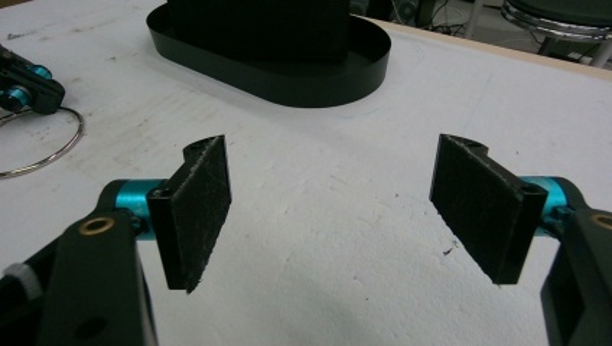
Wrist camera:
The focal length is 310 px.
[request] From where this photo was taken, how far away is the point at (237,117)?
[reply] Estimated at 27.1 centimeters.
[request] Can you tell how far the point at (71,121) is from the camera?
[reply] 27.0 centimeters.
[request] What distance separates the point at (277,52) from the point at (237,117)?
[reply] Around 10.9 centimeters, point to point.
